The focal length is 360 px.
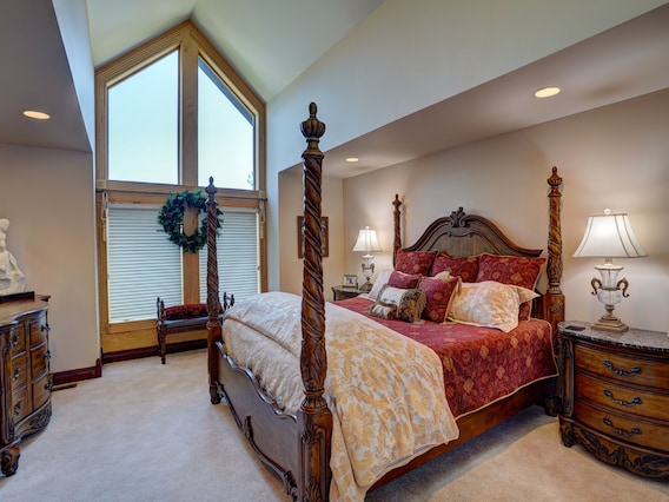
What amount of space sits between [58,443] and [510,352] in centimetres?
330

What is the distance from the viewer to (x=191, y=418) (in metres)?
2.97

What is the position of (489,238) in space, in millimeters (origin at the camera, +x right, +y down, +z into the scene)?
(1506, -121, 3414)

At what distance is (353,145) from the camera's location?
12.3ft

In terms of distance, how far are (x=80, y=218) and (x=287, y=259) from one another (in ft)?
8.01

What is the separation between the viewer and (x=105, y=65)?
4492 mm

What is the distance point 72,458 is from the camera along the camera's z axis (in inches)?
97.2

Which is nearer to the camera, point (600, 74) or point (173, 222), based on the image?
point (600, 74)

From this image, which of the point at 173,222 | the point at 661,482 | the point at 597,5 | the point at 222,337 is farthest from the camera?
the point at 173,222

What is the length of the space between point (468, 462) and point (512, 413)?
58cm

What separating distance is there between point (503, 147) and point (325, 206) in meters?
2.75

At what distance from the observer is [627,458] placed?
211 cm

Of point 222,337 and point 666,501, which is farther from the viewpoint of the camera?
point 222,337

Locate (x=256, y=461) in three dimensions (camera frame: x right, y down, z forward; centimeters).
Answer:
(-51, 137, 236)

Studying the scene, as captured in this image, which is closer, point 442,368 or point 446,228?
point 442,368

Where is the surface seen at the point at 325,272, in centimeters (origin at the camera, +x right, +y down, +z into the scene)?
(-13, 33, 552)

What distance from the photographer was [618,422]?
2.16 m

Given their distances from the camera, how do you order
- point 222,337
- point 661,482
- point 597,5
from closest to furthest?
1. point 597,5
2. point 661,482
3. point 222,337

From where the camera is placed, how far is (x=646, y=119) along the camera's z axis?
2452 millimetres

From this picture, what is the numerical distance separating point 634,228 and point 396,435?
7.61 ft

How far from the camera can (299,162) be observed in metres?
4.44

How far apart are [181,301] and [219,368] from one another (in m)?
2.10

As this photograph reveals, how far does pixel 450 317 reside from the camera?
286 centimetres
